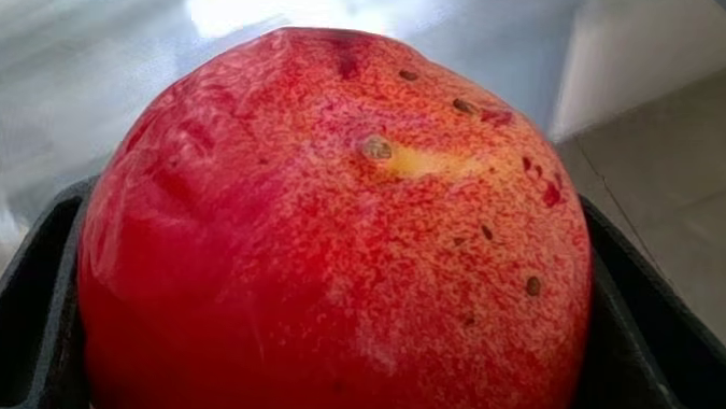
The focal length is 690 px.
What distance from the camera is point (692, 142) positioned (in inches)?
49.21

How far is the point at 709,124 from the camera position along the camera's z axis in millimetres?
1257

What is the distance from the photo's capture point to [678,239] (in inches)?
47.06

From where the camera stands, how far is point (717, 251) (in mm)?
1180

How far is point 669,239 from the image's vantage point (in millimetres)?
1198
